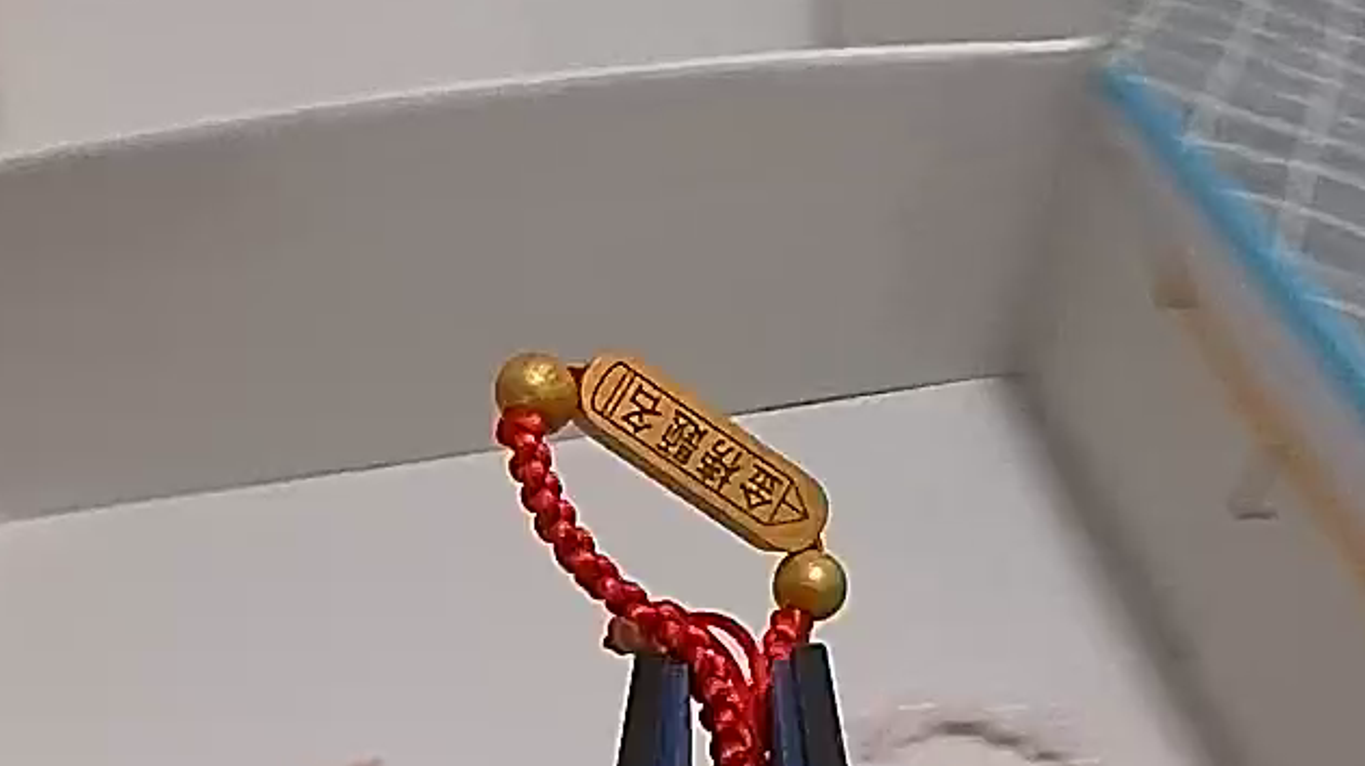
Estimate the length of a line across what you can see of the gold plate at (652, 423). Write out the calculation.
Real size ≈ 3.0 cm
Edges: (583, 378), (823, 536)
Size in pixels = √((823 - 583)² + (536 - 378)²) = 287 px
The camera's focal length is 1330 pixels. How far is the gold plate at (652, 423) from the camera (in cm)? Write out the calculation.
Depth = focal length · real size / size in pixels = 1330 · 3.0 / 287 = 13.9 cm
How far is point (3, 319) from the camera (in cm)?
29.4
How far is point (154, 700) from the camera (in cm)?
30.8
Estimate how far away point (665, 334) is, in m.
0.361
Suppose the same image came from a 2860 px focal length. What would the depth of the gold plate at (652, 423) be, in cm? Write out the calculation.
Depth = focal length · real size / size in pixels = 2860 · 3.0 / 287 = 29.9 cm
